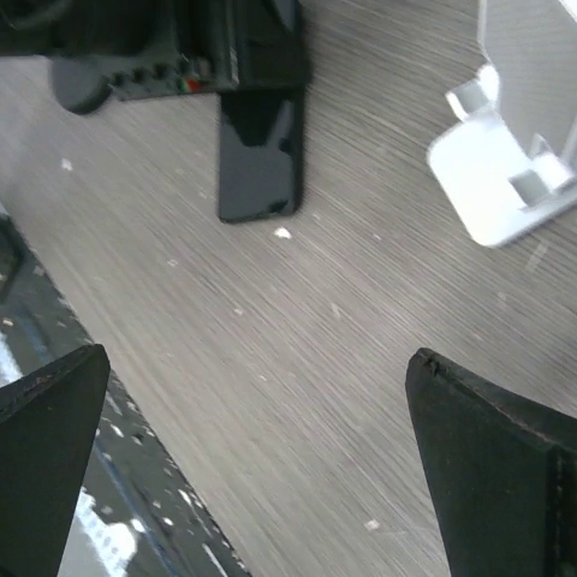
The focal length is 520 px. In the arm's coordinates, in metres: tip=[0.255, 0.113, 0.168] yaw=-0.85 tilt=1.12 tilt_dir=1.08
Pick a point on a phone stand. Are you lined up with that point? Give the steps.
Phone stand: at (571, 114)
Spot straight below the gripper: (436, 357)
Offset right in the picture ≈ 0.079 m
Offset up in the picture ≈ 0.079 m
Picture right, in the arm's axes = (cos(yaw), sin(yaw)) = (cos(-0.85), sin(-0.85)) = (0.660, -0.751)
Picture up, in the arm's axes = (-sin(yaw), cos(yaw)) = (0.751, 0.660)
Move = offset right · picture right + offset up · picture up = 0.079 · (0.660, -0.751) + 0.079 · (0.751, 0.660) = (0.111, -0.007) m
New position = tip + move = (0.255, 0.113) + (0.111, -0.007) = (0.366, 0.106) m
Distance to move = √(0.111² + (-0.007)²) = 0.111 m
Lined up (within 0.02 m)? 0.111 ≥ 0.02, so no
